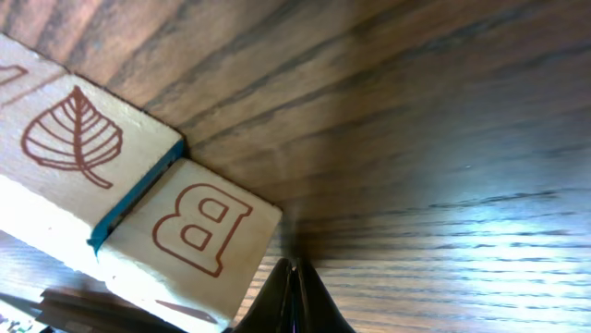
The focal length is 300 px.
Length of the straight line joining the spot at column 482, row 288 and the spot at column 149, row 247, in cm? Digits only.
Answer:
8.0
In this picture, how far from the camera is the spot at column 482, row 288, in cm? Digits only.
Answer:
7.4
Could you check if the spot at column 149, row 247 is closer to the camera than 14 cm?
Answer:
Yes
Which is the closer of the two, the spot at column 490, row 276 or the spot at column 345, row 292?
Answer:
spot at column 490, row 276
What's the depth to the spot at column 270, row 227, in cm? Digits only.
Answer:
7.6
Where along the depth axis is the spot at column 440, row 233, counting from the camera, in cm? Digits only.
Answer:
6.6
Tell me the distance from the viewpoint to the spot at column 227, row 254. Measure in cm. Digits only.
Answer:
7.0
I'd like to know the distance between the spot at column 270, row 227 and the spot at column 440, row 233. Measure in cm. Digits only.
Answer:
4.0
